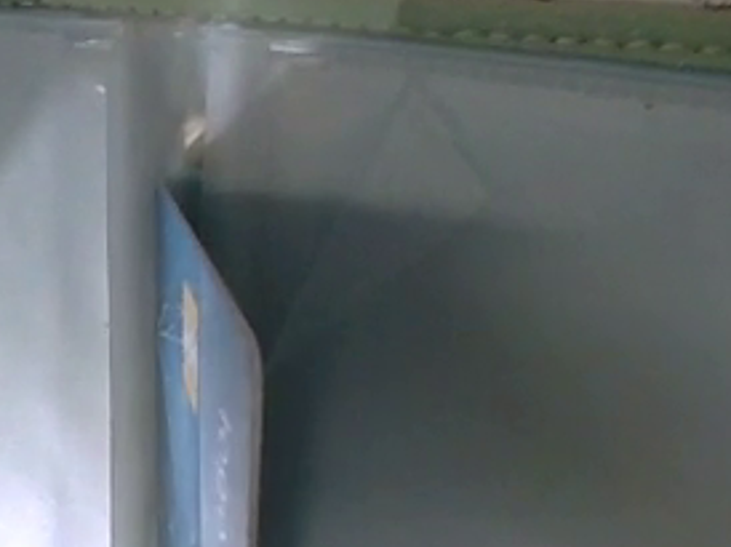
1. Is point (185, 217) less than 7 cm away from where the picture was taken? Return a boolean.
False
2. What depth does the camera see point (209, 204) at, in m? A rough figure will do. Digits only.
0.12
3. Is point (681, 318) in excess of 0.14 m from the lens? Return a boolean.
False
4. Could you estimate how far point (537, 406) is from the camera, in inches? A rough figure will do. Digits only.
4
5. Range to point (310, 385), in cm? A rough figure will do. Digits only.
12
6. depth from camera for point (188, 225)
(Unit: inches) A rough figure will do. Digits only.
5
